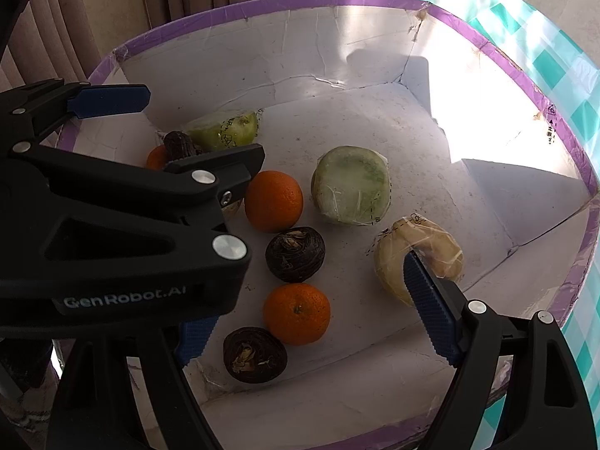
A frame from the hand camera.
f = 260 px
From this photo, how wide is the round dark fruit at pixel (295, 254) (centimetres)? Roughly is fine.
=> 4 cm
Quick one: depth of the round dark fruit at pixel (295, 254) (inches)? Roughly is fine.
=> 6 in
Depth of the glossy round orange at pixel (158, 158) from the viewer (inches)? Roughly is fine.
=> 7 in
